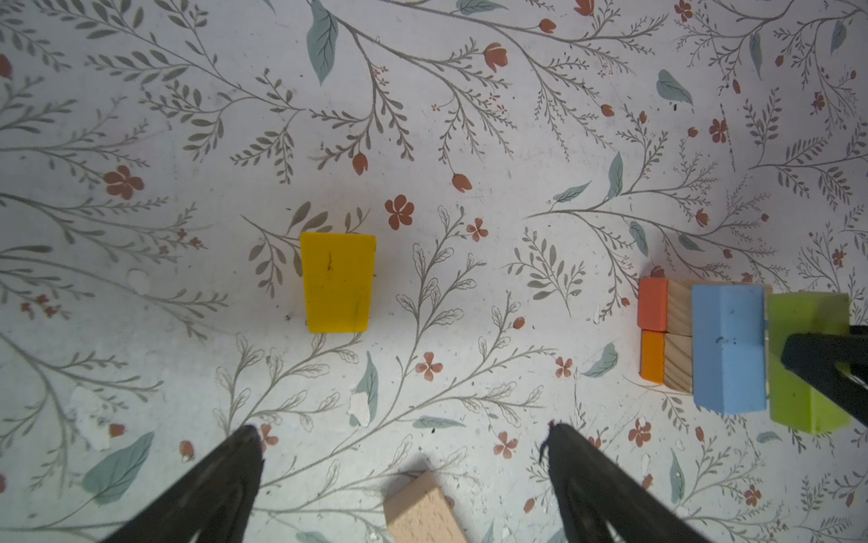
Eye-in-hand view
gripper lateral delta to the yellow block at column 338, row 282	left by 2.9 cm
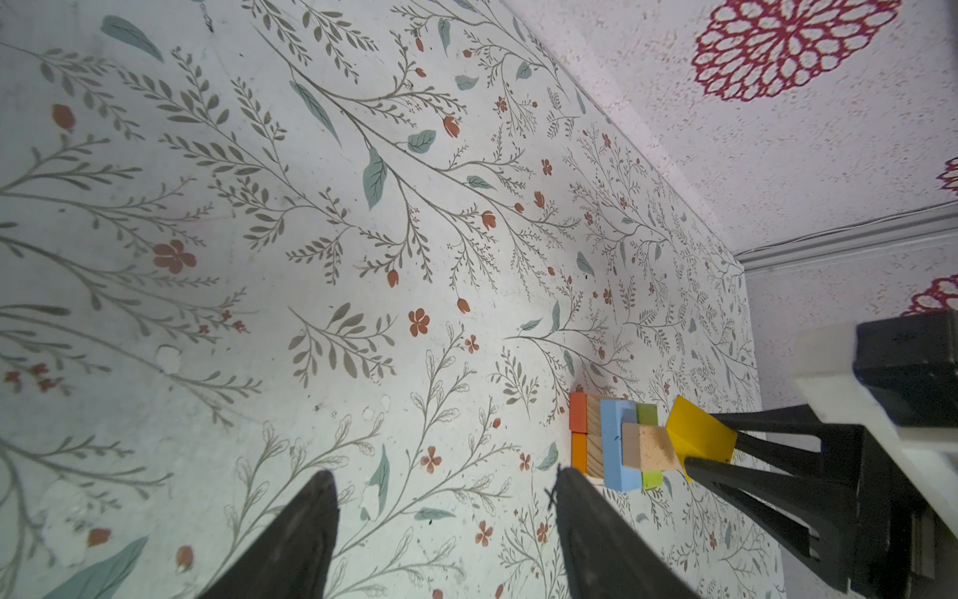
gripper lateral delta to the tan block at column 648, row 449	right by 14.7 cm
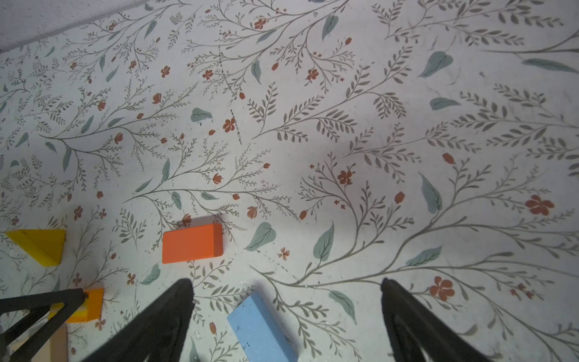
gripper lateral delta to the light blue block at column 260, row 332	left by 2.1 cm
